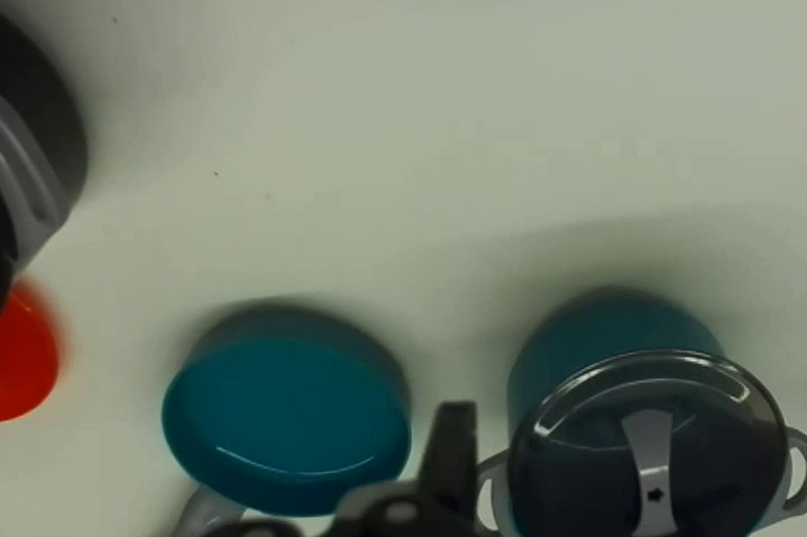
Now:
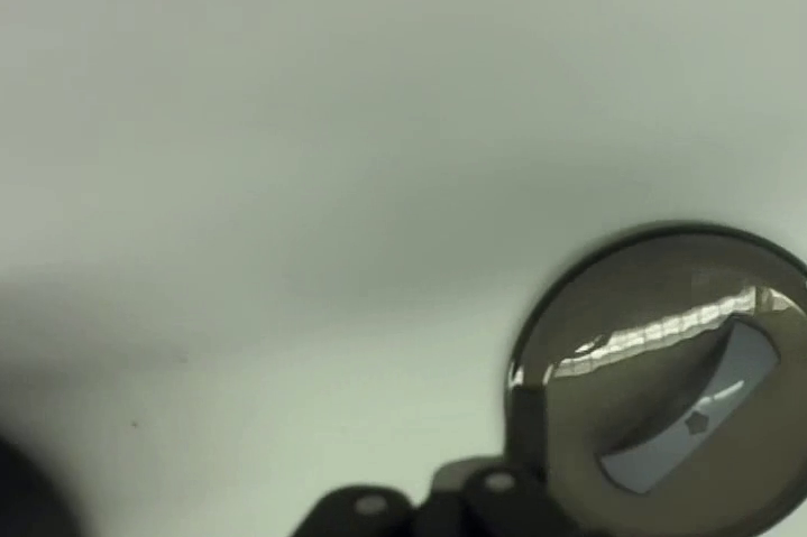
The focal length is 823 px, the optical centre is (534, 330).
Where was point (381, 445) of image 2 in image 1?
[325, 58]
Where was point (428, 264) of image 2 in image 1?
out of view
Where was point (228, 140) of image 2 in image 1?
out of view
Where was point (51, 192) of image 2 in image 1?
out of view
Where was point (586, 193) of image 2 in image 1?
out of view
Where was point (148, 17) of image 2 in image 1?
out of view
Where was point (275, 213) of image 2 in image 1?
out of view
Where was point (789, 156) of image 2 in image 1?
out of view
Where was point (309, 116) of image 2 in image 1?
out of view
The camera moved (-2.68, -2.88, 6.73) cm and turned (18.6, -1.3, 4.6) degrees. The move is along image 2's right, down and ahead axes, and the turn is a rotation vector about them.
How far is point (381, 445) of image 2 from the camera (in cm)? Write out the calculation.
Match in image 1: (325, 58)
Lens distortion: small
Corrected for the turn = (325, 58) rotated by (-18.6, 1.3, -4.6) degrees = (345, 351)
Disparity in y = 351 - 445 = -94 px
Pixels from centre = 351 - 330 = 21 px
Depth = (focal length * move down - pixels from centre * move ahead) / disparity = (823 * (-2.88) - 21 * 6.73) / (-94) = (-2370.24 - 141.33) / (-94) = -2511.57 / (-94) = 26.7 cm
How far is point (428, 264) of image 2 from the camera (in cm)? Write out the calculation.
Match in image 1: out of view, so can't triangulate
Depth ≈ 24.8 cm
